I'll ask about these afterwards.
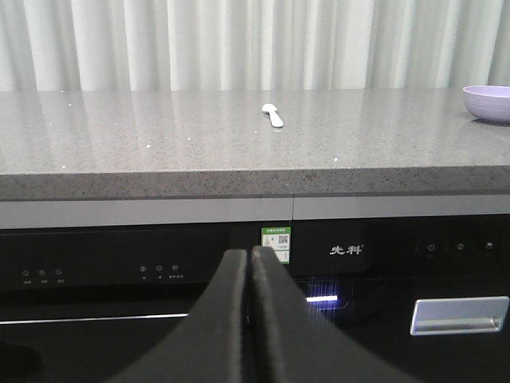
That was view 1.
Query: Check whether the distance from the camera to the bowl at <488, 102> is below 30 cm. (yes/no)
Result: No
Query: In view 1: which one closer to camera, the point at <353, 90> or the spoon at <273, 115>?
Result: The spoon at <273, 115>
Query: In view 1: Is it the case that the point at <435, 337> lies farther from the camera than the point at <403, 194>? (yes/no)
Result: Yes
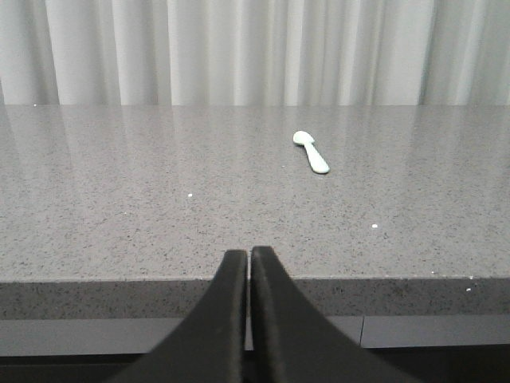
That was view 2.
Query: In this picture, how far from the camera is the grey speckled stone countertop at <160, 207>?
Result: About 42.6 cm
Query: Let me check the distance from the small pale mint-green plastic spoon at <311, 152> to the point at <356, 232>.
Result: About 21.3 cm
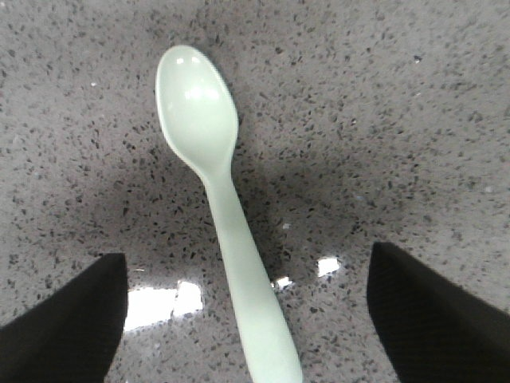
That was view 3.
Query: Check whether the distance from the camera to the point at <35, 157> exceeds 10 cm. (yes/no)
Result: Yes
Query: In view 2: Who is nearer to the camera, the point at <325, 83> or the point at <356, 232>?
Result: The point at <356, 232>
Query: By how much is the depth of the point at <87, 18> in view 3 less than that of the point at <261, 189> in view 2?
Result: 29.0 cm
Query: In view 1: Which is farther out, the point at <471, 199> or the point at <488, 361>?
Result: The point at <488, 361>
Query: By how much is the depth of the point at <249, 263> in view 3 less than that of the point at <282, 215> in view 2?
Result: 23.7 cm
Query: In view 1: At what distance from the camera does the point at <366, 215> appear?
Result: About 60.1 cm
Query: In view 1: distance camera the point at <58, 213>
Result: About 56.8 cm
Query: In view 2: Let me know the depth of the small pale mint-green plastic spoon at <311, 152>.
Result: About 57.5 cm
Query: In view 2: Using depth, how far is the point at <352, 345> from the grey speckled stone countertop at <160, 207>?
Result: About 37.2 cm
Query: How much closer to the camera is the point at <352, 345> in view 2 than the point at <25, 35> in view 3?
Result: 11.2 cm
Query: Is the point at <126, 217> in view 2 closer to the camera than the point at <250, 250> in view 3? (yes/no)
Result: No
